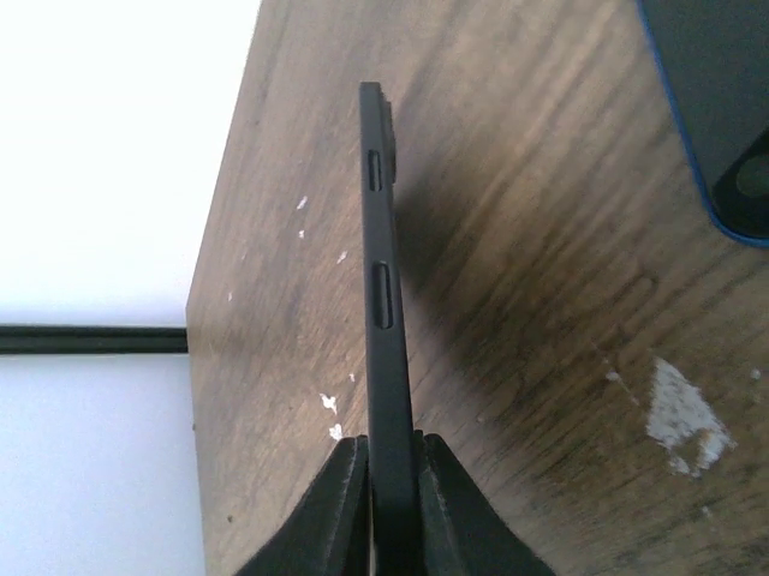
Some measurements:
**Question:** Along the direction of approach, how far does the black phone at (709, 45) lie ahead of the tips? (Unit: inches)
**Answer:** 1.1

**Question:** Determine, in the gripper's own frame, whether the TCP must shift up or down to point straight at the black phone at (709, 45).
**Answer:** up

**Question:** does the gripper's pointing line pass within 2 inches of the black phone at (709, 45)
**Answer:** Nope.

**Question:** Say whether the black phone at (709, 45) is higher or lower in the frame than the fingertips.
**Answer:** Higher.

